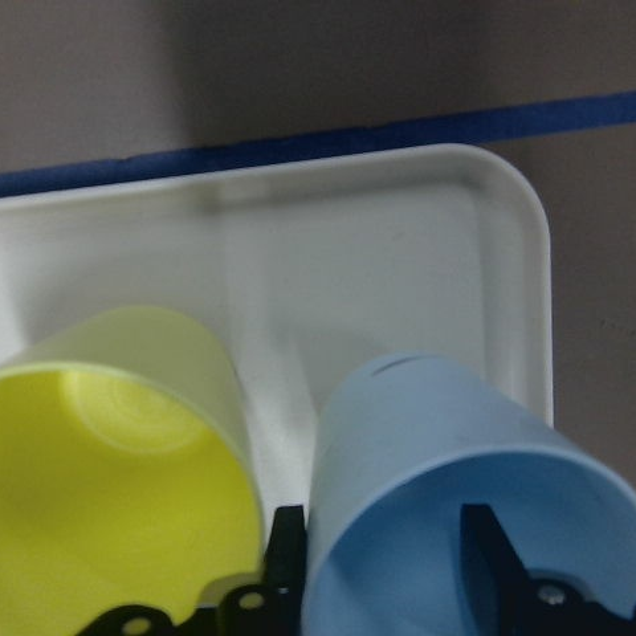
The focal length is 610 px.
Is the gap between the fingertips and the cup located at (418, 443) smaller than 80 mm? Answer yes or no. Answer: yes
